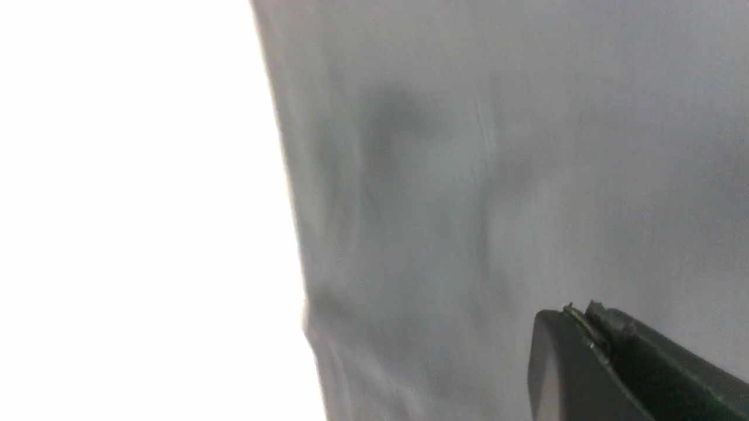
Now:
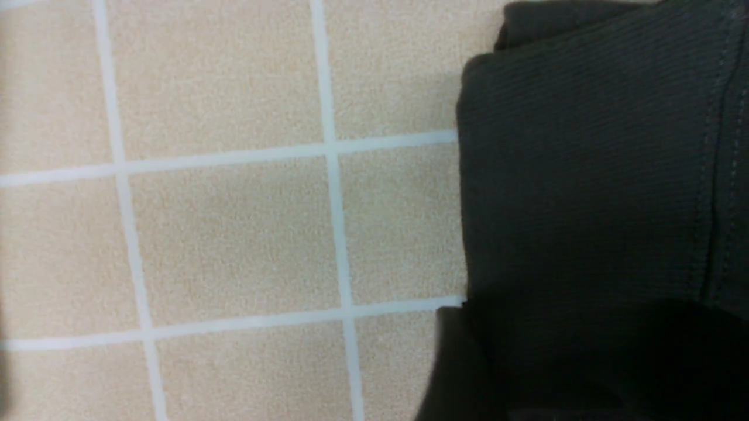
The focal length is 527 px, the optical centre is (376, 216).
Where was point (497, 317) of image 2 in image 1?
on the gripper
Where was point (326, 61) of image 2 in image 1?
out of view
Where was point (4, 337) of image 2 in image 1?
out of view
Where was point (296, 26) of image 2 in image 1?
out of view
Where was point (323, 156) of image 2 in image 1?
out of view
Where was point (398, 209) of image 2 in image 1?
out of view
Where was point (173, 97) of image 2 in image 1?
out of view
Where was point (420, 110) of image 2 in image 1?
out of view
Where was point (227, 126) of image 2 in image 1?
out of view
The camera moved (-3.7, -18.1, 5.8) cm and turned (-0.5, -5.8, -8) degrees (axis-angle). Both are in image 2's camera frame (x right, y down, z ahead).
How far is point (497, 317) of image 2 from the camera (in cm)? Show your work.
Match in image 1: it moves with the camera, so can't triangulate
Depth ~ 11.5 cm
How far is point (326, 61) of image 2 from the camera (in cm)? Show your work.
Match in image 1: out of view, so can't triangulate
Depth ~ 11.4 cm
